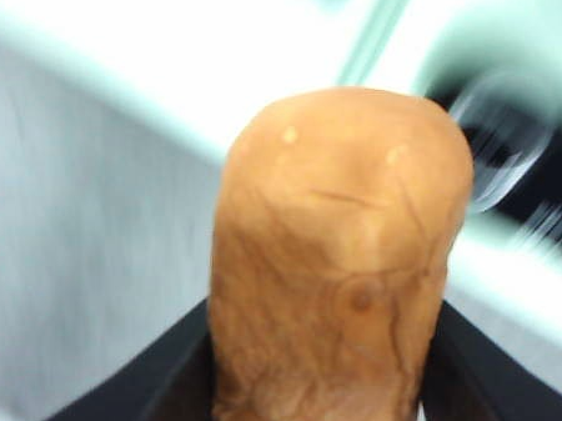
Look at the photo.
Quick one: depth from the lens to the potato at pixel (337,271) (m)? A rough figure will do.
0.09 metres.
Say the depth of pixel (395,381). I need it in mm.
94 millimetres.
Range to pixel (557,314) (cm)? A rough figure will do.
21 centimetres.
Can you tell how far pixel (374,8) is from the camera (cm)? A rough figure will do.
18 centimetres.
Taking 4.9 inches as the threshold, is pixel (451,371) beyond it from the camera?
No.
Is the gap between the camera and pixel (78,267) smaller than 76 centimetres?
Yes.
